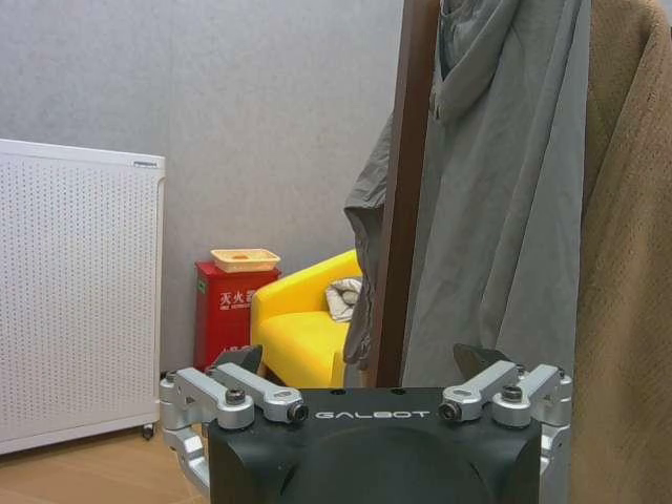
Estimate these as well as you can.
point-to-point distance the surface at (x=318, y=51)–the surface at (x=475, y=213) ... 1.92 meters.
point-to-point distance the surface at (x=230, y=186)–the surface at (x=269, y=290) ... 0.53 meters.
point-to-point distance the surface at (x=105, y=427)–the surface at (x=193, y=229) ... 0.89 meters.
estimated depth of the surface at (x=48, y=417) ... 1.42 meters.
